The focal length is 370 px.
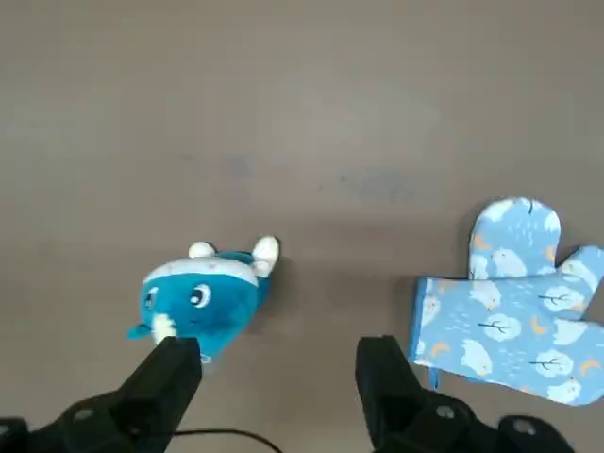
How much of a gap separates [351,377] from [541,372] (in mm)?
257

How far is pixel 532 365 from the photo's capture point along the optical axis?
47.9 centimetres

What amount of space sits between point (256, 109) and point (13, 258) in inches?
19.16

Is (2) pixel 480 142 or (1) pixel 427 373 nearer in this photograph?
(2) pixel 480 142

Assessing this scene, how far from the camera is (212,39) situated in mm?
510

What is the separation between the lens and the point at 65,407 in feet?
2.12

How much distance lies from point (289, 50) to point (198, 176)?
22.0 centimetres

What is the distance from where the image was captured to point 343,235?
52.6cm

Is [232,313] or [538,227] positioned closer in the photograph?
[232,313]

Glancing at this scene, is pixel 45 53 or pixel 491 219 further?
pixel 45 53

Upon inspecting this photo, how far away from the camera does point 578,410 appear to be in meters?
0.52

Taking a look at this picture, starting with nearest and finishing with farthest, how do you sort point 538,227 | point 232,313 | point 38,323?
1. point 232,313
2. point 538,227
3. point 38,323

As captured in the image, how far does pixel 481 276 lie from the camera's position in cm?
48.9

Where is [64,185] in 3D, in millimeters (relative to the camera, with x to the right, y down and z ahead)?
(-384, -72, 578)

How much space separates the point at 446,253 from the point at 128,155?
1.614ft

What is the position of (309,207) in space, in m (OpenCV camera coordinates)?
(0.006, -0.033, 0.527)

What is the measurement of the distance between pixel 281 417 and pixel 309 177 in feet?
1.26

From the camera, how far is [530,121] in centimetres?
46.8

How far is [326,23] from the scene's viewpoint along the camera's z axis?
0.48 meters

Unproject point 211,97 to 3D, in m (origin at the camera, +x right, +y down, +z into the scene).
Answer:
(-0.134, -0.191, 0.523)

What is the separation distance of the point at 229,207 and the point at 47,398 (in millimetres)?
496

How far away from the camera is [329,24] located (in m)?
0.48

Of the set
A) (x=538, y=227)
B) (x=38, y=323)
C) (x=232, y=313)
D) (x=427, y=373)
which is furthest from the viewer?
(x=38, y=323)
